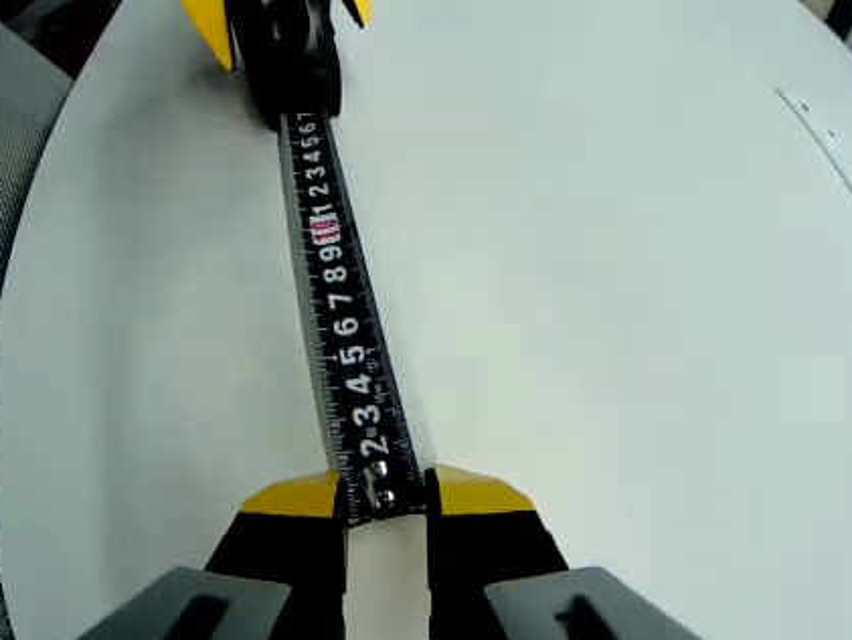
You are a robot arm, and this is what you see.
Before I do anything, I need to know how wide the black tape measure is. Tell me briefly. The black tape measure has a width of 24mm.
